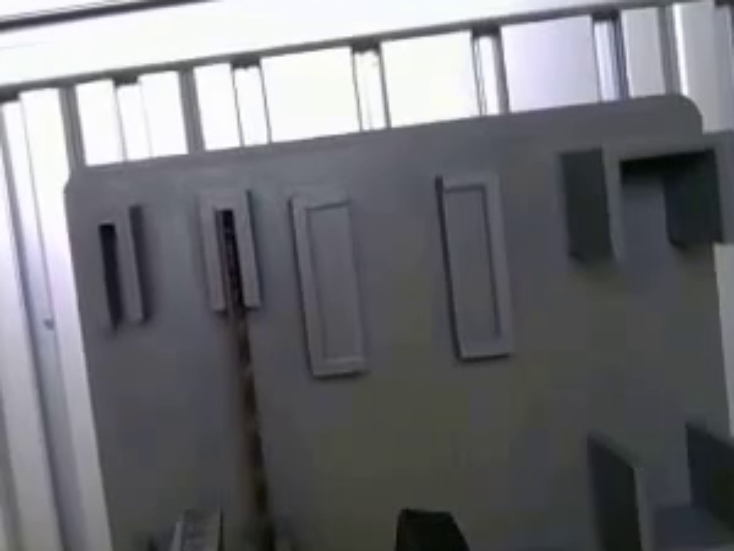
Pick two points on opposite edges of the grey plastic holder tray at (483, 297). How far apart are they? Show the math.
True size ≈ 20.4 cm
Opposite edges: (105, 487), (722, 409)
Apparent size = √((722 − 105)² + (487 − 409)²) = 622 px
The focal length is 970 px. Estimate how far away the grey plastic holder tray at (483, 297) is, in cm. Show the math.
Distance from the camera = focal length × true size / apparent size = 970 × 20.4 / 622 = 31.8 cm
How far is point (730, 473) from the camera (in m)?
0.292
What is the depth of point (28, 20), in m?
0.319
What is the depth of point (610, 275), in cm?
31.1
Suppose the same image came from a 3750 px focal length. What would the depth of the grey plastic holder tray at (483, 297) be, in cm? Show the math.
Distance from the camera = focal length × true size / apparent size = 3750 × 20.4 / 622 = 123.0 cm
